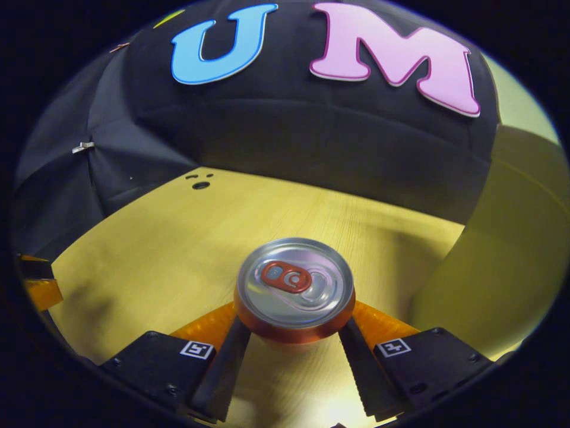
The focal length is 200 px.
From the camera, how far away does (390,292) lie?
240 mm

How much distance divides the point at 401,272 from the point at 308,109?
410mm

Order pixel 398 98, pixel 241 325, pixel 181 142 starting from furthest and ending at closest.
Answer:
1. pixel 181 142
2. pixel 398 98
3. pixel 241 325

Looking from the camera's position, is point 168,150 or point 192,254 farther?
point 168,150

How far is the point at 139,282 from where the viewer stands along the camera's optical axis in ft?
0.770

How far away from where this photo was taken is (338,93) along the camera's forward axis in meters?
0.297

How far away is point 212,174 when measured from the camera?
0.625 meters

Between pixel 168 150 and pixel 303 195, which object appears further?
pixel 168 150

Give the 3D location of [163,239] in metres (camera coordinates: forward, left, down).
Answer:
(0.329, 0.249, 0.057)

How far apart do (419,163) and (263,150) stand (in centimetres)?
40.1

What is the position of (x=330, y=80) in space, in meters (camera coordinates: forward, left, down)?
(0.279, -0.086, -0.300)

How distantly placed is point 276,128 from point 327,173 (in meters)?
0.187

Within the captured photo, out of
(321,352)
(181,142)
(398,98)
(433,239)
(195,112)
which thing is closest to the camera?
(321,352)

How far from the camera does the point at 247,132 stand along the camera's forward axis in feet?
1.508

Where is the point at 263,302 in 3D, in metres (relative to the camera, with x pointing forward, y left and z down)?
(0.079, 0.010, 0.046)

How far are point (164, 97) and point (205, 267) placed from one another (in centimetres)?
58.0

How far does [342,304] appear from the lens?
0.079m

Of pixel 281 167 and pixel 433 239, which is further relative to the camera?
pixel 281 167

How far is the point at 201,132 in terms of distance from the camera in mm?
497

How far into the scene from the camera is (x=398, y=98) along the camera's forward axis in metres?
0.251

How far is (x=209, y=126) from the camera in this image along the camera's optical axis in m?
0.469

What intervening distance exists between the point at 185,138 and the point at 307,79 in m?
0.450

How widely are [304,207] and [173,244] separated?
1.002 ft
